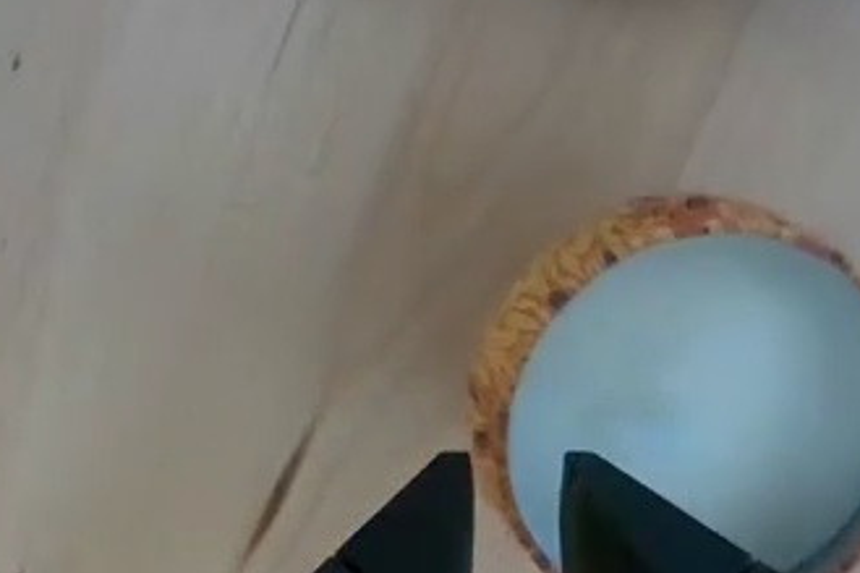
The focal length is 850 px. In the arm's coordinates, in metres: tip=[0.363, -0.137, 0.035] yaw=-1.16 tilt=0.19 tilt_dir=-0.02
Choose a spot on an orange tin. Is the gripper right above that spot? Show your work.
Orange tin: pixel (701, 383)
Going straight down, the gripper lands at: (503, 471)
Error right in the picture: about 0.026 m
Error up in the picture: about 0.013 m
Picture right, in the arm's axes = (cos(yaw), sin(yaw)) = (cos(-1.16), sin(-1.16)) = (0.399, -0.917)
Picture up, in the arm's axes = (-sin(yaw), cos(yaw)) = (0.917, 0.399)
Move = error right * picture right + error up * picture up = 0.026 * (0.399, -0.917) + 0.013 * (0.917, 0.399) = (0.022, -0.019) m
Goal = tip + move = (0.363, -0.137) + (0.022, -0.019) = (0.385, -0.156) m
Length of the move = sqrt(0.022^2 + (-0.019)^2) = 0.029 m
Lined up (within 0.02 m)? 0.029 >= 0.02, so no
